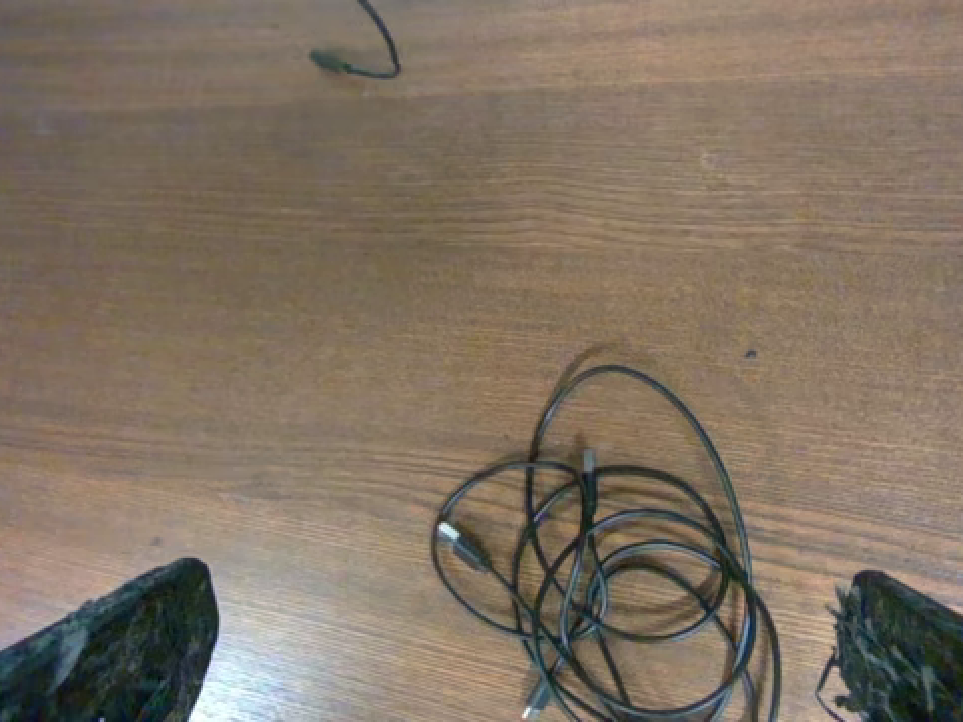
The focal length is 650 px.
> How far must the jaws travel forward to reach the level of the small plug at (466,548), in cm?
Roughly 20.5 cm.
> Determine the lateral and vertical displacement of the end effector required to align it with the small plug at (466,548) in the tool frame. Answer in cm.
Shift 3.8 cm left and 16.7 cm down.
